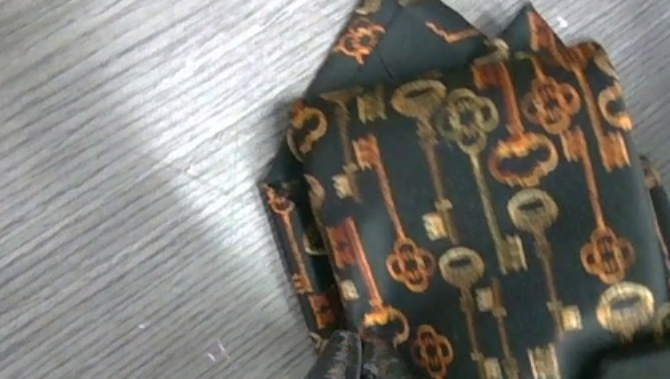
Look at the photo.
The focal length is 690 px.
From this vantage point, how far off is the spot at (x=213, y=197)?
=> 5.9 inches.
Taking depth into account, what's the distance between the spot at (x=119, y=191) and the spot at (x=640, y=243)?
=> 4.1 inches.
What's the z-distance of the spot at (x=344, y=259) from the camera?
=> 5.5 inches.
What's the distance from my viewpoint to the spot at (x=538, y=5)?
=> 7.1 inches.
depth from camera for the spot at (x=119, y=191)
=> 5.6 inches.
